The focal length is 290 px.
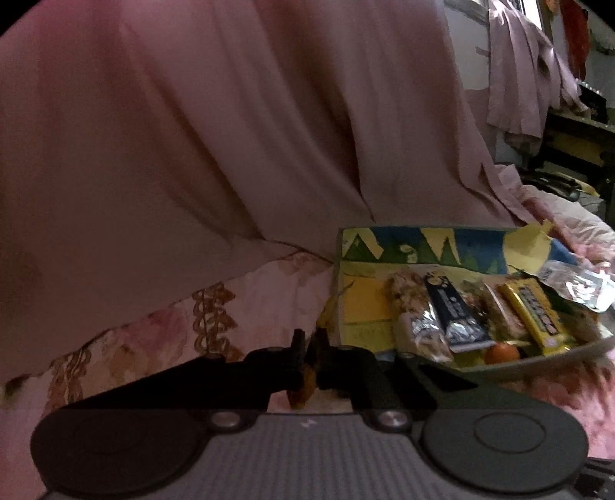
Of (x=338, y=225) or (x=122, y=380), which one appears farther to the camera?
(x=338, y=225)

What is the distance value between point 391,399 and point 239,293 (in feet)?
0.900

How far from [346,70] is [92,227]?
1.451 feet

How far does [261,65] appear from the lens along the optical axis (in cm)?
33.6

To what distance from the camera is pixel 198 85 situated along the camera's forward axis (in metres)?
0.287

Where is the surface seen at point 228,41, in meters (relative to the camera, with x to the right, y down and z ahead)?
(-0.114, -0.311, 0.290)

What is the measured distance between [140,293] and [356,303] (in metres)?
0.258

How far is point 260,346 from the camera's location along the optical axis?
0.830ft

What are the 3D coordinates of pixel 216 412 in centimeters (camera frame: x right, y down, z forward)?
(-2.3, 3.5, 5.9)

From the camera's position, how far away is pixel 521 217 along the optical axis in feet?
1.463

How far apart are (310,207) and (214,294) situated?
0.739 feet

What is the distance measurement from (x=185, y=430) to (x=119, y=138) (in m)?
0.412

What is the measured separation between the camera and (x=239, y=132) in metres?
0.347

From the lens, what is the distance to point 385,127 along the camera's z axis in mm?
460

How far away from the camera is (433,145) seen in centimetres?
48.6

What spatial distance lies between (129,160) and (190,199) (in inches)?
4.49

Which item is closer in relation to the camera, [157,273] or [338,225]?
[157,273]

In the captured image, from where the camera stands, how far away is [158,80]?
0.264m

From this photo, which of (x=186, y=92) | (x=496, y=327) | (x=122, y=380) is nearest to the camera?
(x=122, y=380)

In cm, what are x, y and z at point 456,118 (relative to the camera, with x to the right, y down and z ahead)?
(27.0, -27.6, 42.8)

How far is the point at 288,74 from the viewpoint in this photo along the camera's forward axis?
37.1cm

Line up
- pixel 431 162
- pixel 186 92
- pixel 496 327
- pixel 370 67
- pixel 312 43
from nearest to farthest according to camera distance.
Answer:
pixel 496 327 < pixel 186 92 < pixel 312 43 < pixel 370 67 < pixel 431 162

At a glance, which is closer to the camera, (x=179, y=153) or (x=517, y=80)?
(x=179, y=153)
